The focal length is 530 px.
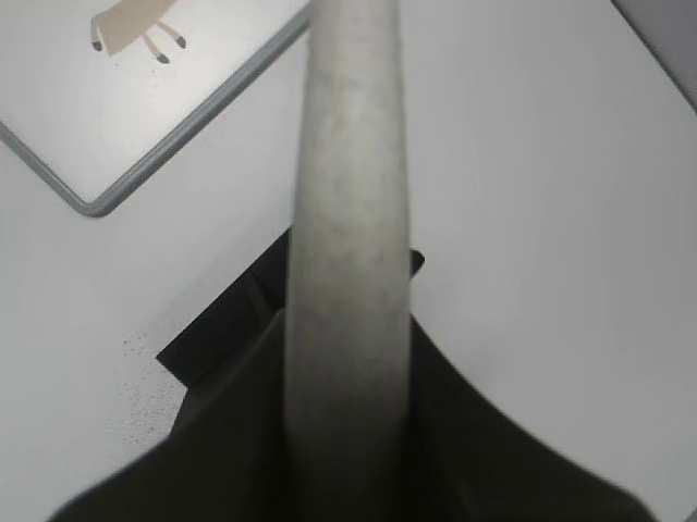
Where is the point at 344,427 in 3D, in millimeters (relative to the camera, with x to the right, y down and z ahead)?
(-1, 28, 79)

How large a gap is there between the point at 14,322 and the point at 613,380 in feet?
1.37

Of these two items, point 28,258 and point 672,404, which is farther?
point 672,404

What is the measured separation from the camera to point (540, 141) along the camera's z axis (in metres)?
0.38

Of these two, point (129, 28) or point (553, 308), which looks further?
point (553, 308)

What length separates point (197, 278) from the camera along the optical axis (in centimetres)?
35.5

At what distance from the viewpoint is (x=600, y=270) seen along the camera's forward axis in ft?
1.30

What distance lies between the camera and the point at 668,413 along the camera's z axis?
0.41 metres

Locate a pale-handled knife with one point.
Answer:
(349, 250)

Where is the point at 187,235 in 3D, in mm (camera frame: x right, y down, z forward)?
(-107, -4, 351)

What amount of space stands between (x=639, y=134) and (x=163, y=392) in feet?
1.25

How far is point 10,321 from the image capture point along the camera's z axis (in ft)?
1.11

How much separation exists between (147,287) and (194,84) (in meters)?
0.13

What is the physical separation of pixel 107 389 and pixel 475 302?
256mm

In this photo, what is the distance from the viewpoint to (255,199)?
35.6cm

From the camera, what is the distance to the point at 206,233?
13.89 inches

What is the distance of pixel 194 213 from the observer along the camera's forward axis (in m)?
0.35

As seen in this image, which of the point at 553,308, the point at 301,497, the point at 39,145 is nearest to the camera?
the point at 301,497
